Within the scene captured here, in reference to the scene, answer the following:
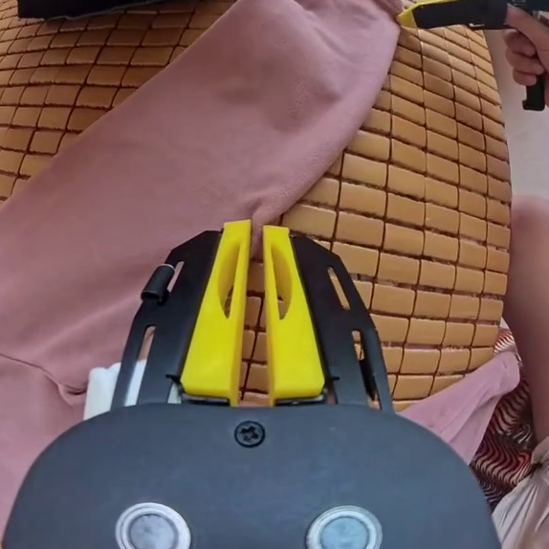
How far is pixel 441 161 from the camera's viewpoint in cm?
20.0

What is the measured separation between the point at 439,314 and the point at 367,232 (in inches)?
3.66

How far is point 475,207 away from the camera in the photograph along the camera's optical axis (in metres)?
0.20

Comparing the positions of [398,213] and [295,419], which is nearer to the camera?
[295,419]

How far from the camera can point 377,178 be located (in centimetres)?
19.3

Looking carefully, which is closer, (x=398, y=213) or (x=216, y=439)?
(x=216, y=439)

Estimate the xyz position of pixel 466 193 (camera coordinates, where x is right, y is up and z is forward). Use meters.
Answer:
(0.177, 0.065, 0.204)

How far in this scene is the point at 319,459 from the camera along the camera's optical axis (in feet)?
0.16

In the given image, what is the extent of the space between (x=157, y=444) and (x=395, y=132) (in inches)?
9.67

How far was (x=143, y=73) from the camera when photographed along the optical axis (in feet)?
0.55

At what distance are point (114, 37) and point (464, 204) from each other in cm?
36.9

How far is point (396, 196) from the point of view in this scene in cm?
19.6

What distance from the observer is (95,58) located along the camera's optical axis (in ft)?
0.53

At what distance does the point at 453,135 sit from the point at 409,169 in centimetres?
7.2

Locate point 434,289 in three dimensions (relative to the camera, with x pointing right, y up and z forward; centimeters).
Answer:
(13.0, -1.6, 20.0)

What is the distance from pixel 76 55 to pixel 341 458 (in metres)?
0.34

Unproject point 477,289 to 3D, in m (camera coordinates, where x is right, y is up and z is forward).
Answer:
(0.177, -0.020, 0.201)

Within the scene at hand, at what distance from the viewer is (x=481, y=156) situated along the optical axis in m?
0.20

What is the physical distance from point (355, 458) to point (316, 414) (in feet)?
0.04

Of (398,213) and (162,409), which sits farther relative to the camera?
(398,213)

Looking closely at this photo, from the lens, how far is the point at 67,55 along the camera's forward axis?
0.515 feet
